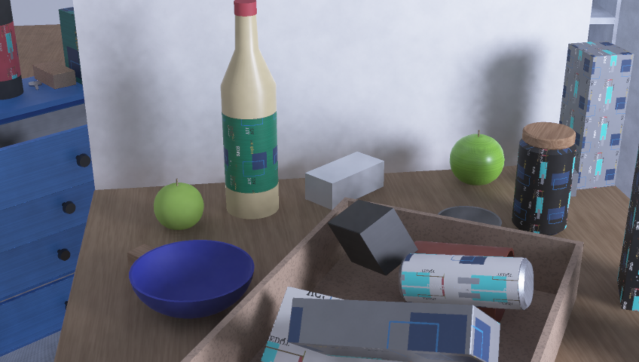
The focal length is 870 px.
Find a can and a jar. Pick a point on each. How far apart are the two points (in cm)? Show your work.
Can: at (467, 280), depth: about 89.0 cm
Jar: at (544, 178), depth: about 113.8 cm
Difference in the image plane: about 17.8 cm
Depth difference = 113.8 - 89.0 = 24.8 cm
Distance = sqrt(difference in the image plane^2 + depth difference^2) = sqrt(17.8^2 + 24.8^2) = 30.5 cm
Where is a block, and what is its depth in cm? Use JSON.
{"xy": [372, 236], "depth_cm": 95.1}
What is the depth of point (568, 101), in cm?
131.3
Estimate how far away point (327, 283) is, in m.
1.061
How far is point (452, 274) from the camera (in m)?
0.899
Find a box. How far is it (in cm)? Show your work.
Pixel: (394, 330)
Opposite edges: (289, 327), (499, 335)
Span in the image = sqrt((499 - 289)^2 + (335 - 327)^2) = 210 px
True span: about 18.8 cm
Distance from the camera = focal length * true span / span in the image = 870 * 18.8 / 210 = 77.9 cm
